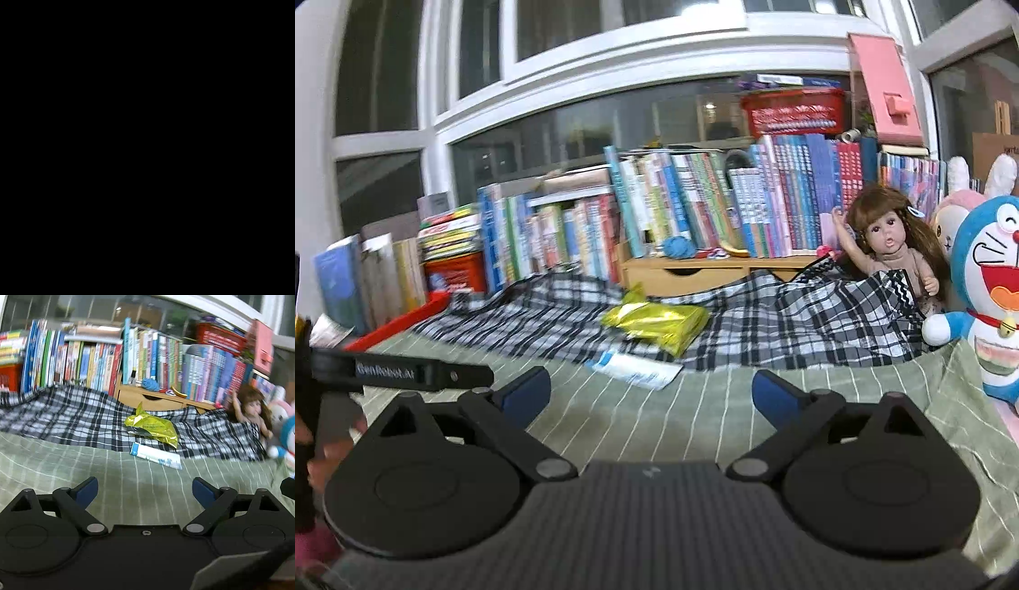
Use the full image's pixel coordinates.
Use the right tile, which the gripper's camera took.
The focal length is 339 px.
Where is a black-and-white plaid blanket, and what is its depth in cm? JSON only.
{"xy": [784, 317], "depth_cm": 54.9}
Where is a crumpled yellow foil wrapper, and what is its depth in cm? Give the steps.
Position in the image: (657, 323)
Endpoints: (622, 302), (697, 335)
Size in pixels = sqrt((697 - 622)^2 + (335 - 302)^2) = 82 px
True size: about 13.0 cm
Depth = focal length * true size / size in pixels = 339 * 13.0 / 82 = 53.7 cm
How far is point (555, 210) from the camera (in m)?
0.721
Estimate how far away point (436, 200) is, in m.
0.948
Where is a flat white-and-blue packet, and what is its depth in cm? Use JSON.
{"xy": [637, 369], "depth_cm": 43.4}
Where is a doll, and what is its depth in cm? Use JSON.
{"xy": [888, 245], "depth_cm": 41.0}
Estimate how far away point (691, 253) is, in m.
0.658
